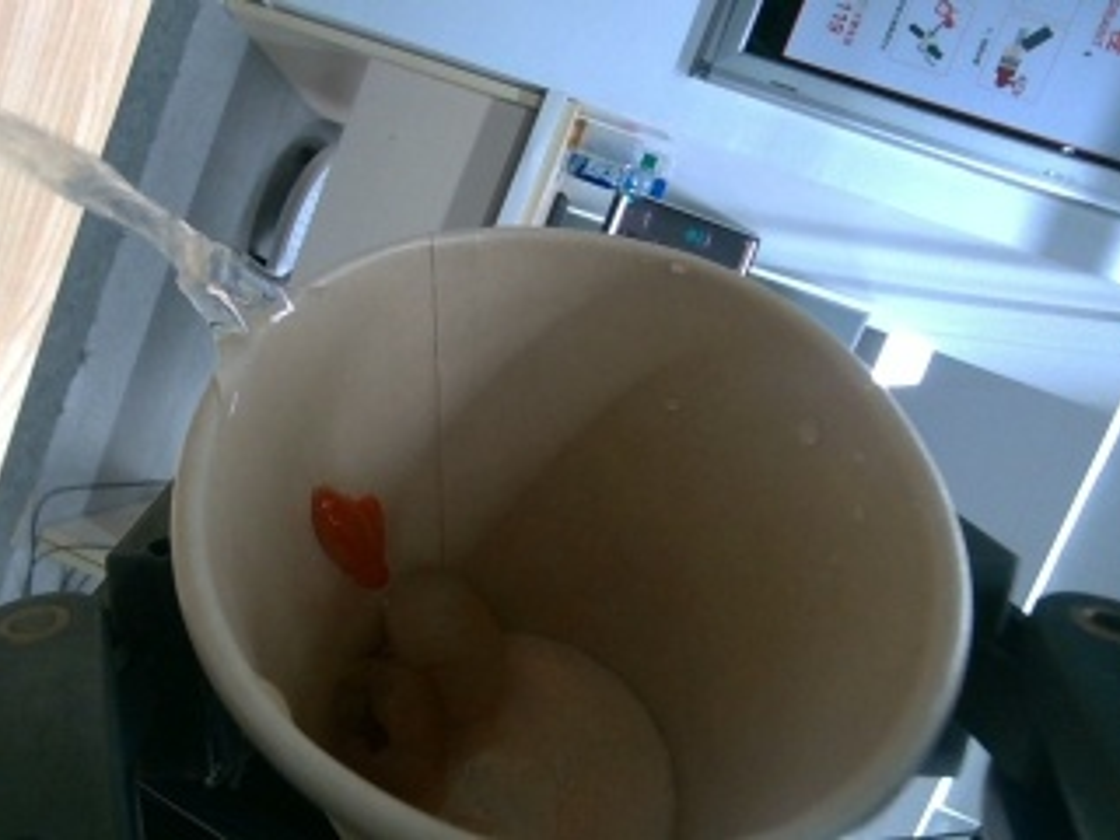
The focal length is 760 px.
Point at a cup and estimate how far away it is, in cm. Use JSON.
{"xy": [733, 488], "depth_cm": 10.0}
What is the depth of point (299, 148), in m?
2.040
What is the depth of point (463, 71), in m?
1.443
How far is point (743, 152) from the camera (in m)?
1.364
